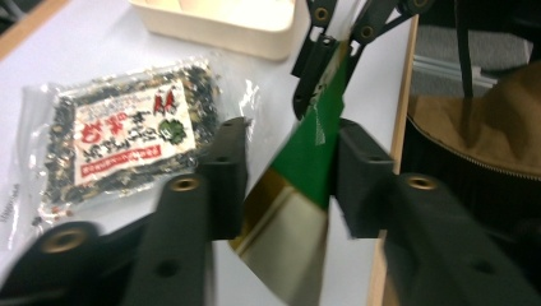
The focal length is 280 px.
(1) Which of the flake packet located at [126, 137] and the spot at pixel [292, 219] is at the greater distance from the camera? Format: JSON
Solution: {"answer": "flake packet located at [126, 137]"}
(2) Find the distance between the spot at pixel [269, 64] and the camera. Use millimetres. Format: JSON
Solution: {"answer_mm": 352}
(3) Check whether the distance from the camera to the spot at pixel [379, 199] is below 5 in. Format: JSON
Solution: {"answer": true}
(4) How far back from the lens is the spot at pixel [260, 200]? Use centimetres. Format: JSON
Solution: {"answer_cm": 9.9}
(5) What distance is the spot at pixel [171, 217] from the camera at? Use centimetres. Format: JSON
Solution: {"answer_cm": 6.5}
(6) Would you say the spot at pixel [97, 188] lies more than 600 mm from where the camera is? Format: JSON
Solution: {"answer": false}
